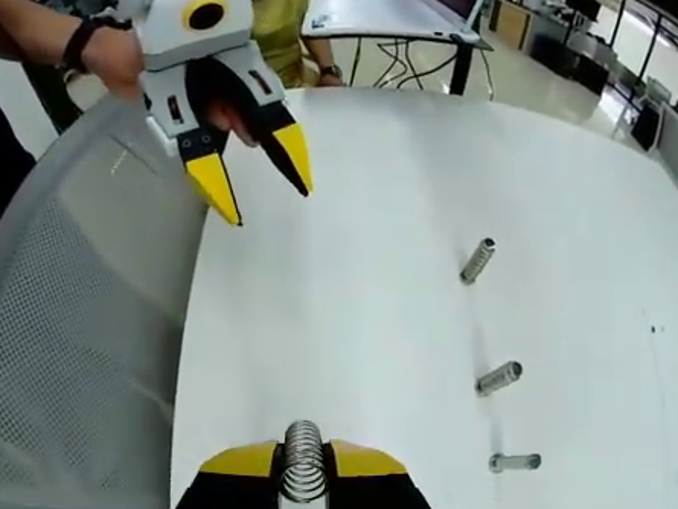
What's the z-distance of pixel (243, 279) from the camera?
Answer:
29.4 centimetres.
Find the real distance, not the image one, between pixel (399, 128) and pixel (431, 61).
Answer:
267.3 centimetres.
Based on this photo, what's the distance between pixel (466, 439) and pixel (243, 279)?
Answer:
24.6 centimetres.
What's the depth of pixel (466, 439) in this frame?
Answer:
21.6 centimetres.
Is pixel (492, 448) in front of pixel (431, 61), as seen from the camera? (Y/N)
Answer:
Y.
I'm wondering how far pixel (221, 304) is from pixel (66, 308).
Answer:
15.0 centimetres.
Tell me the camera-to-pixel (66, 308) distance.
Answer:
20.7 centimetres.
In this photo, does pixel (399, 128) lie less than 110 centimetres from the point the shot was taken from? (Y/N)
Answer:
Y.
